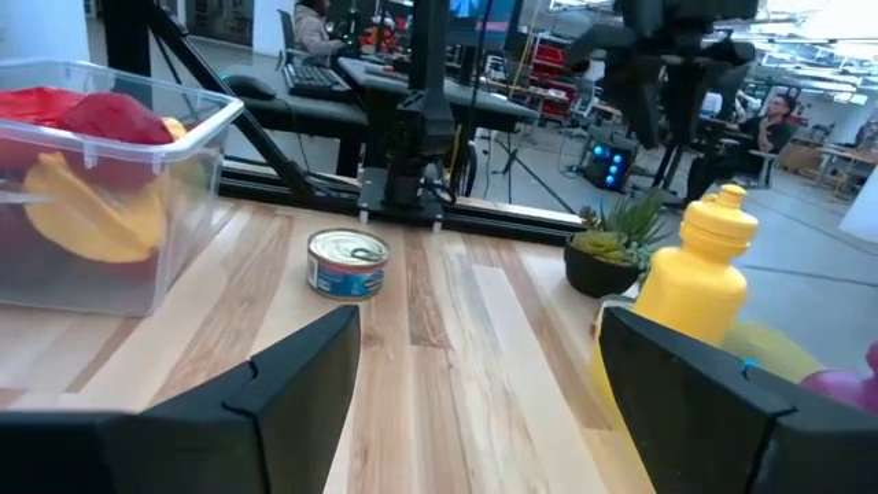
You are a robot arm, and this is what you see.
Input: Along the gripper's forward direction, how far do the fingertips have left to the silver food can at (349, 254)?
Output: 325 mm
Input: Say whether the arm needs to shift left or right to align with the silver food can at (349, 254).
Output: left
